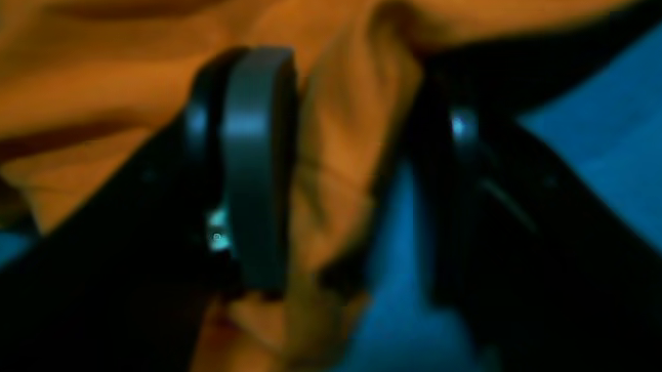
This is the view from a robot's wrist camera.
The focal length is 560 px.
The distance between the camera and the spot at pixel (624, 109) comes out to 0.086 m.
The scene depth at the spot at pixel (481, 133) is 0.081 m.
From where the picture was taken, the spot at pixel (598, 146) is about 0.088 m away.
